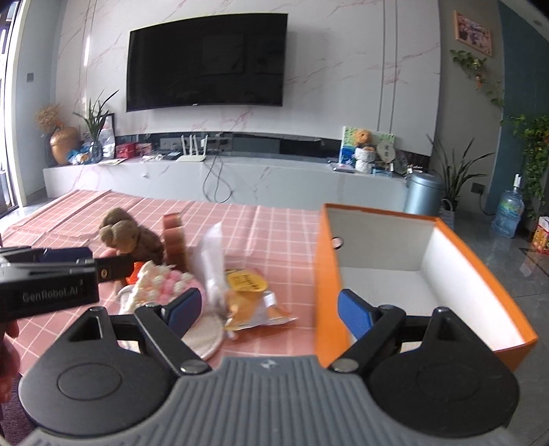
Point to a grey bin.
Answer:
(421,192)

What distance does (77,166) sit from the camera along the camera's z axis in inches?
63.66

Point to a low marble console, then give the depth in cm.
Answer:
[240,178], 159.4 cm

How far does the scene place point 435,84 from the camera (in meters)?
1.36

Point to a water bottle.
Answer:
(507, 212)

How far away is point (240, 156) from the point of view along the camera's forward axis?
5.619 ft

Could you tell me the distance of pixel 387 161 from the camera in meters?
1.58

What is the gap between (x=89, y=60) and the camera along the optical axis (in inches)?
55.21

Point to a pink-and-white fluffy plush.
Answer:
(161, 280)

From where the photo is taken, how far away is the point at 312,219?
1.998 ft

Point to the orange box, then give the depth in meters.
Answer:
(411, 274), 0.413 meters

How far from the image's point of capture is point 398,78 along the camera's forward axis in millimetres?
1406

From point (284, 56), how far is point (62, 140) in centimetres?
188.3

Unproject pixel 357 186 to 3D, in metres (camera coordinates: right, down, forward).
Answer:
(0.545, -0.280, 1.546)

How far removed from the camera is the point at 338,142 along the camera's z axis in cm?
167.5

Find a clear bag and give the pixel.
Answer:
[209, 260]

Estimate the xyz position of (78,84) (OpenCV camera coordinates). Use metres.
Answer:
(-1.681, -1.278, 1.497)

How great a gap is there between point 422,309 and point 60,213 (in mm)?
911

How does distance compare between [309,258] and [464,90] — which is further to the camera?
[464,90]

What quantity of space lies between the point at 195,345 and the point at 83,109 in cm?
235.5

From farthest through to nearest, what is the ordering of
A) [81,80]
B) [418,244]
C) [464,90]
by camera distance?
[81,80], [464,90], [418,244]

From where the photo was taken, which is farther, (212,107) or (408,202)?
(212,107)

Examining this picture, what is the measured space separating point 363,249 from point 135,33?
2.09m
